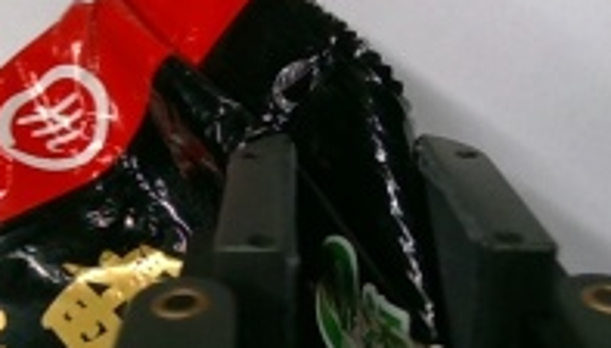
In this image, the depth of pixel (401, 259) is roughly 9.0 cm.
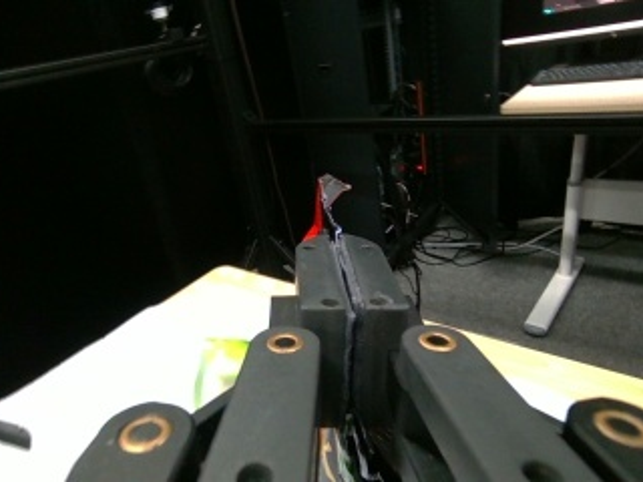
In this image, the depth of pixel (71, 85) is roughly 113.5 cm.
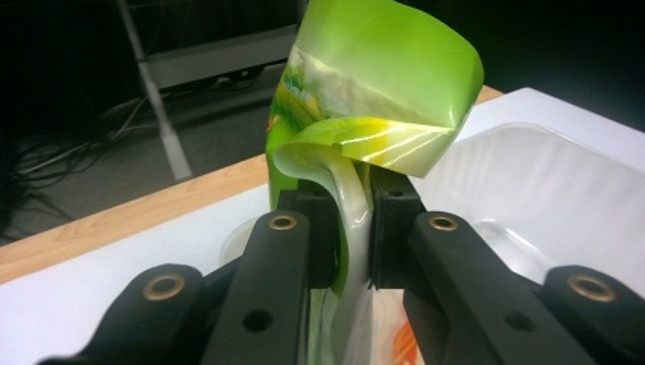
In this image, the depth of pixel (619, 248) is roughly 21.1 cm.
